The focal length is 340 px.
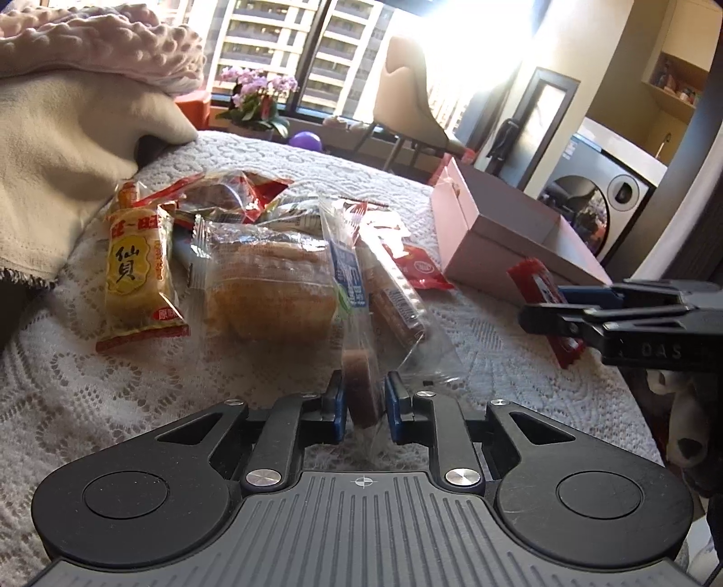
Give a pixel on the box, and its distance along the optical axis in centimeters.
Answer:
(506, 235), 27.6 centimeters

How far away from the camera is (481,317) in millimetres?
283

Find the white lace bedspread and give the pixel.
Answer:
(91, 384)

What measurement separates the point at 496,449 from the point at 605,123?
2181mm

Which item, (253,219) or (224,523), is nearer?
(224,523)

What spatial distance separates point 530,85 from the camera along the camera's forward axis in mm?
1775

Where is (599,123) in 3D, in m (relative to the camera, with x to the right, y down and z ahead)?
(1.360, -1.002, 1.380)

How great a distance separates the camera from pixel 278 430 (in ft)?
0.255

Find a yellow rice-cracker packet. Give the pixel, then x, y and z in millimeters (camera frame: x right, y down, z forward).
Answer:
(136,267), at (-123, -17, 154)

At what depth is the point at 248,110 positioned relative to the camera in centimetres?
152.8

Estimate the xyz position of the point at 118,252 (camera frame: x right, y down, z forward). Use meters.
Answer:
(-0.140, -0.026, 0.156)

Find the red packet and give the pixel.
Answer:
[540, 289]

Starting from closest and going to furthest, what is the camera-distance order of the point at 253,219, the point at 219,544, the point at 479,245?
1. the point at 219,544
2. the point at 253,219
3. the point at 479,245

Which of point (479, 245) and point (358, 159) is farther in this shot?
point (358, 159)

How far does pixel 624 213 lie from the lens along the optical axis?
3.905ft

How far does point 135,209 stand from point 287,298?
127 mm

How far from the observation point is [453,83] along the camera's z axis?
206.2 cm

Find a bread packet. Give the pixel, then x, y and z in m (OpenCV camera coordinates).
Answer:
(267, 289), at (-0.043, -0.004, 0.151)

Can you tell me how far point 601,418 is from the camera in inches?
9.28

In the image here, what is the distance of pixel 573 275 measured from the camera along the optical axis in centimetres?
28.8

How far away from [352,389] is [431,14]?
2403 millimetres

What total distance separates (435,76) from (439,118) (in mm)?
376
